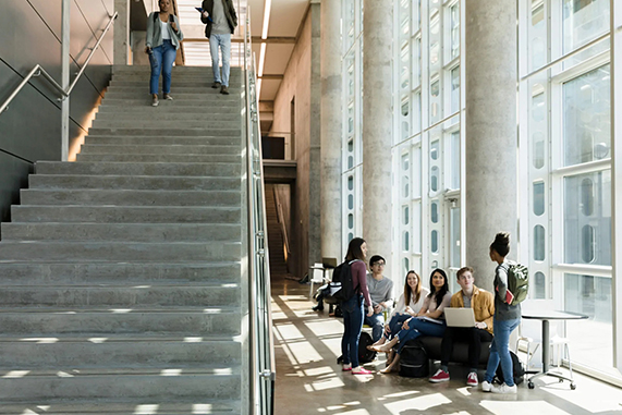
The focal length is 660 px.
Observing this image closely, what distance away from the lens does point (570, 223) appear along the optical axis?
308 inches

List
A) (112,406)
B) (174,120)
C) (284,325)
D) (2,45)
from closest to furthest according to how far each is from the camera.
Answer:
(112,406) < (2,45) < (174,120) < (284,325)

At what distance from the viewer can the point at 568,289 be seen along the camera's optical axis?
7.80 metres

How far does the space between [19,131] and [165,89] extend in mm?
3823

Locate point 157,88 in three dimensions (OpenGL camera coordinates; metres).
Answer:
(-2.18, 1.68, -9.27)

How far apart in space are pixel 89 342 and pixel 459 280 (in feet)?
13.8

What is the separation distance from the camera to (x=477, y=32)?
7.61 metres

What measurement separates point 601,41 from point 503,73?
1041 mm

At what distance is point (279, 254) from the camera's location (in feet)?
94.7

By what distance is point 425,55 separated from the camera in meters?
12.1

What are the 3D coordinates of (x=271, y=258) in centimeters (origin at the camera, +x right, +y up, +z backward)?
(-172, -224, -2875)

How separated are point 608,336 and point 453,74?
17.3ft

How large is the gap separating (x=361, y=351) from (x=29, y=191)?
4274 millimetres

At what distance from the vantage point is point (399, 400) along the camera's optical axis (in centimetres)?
622

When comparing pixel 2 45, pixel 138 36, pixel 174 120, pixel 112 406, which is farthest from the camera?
pixel 138 36

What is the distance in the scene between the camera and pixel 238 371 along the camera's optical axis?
159 inches

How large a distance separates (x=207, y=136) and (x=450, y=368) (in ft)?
12.6

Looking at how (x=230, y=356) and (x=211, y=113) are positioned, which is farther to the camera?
(x=211, y=113)

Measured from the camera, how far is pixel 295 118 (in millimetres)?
25210

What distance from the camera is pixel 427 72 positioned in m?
11.9

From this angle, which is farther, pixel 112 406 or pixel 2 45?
pixel 2 45

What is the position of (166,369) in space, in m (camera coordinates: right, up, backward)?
(-0.91, -1.02, -4.08)

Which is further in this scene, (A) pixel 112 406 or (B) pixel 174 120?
(B) pixel 174 120
